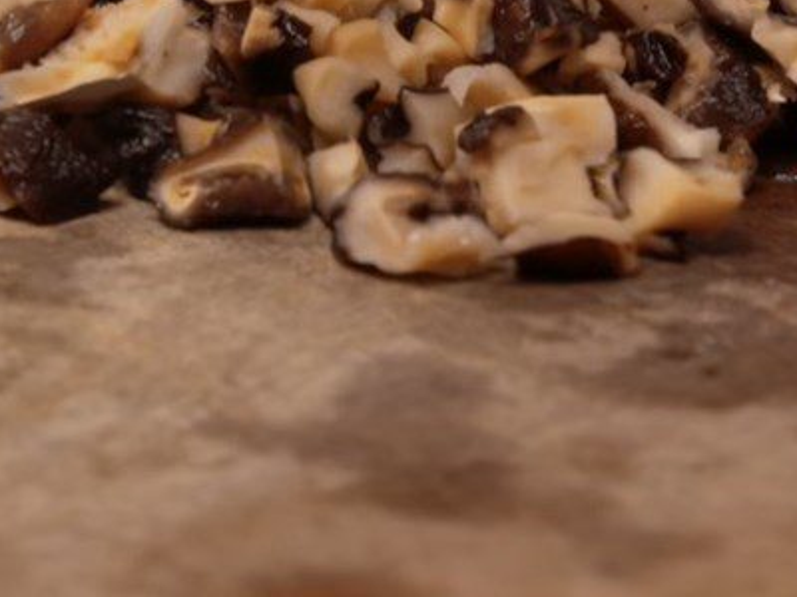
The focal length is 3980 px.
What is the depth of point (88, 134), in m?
0.430
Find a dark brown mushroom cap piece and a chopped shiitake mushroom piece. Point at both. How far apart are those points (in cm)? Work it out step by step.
Dark brown mushroom cap piece: at (36, 168), depth ≈ 41.9 cm
Chopped shiitake mushroom piece: at (411, 229), depth ≈ 41.0 cm
Offset across the image ≈ 3.9 cm
Depth offset = 41.9 - 41.0 = 0.9 cm
Distance = sqrt(offset across the image^2 + depth offset^2) = sqrt(3.9^2 + 0.9^2) = 4.0 cm
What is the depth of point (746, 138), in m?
0.435
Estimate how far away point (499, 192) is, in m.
0.413
